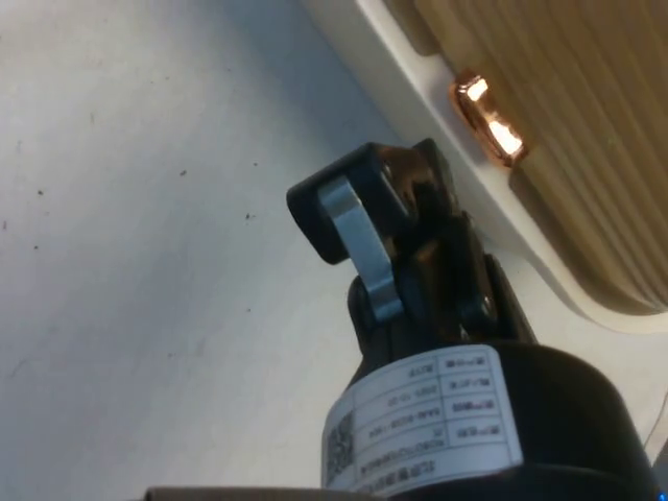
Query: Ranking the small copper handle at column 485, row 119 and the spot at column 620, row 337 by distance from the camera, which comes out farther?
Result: The spot at column 620, row 337
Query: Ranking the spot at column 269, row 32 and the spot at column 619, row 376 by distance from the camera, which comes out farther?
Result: The spot at column 619, row 376
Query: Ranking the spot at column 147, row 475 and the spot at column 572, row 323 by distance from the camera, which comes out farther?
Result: The spot at column 572, row 323
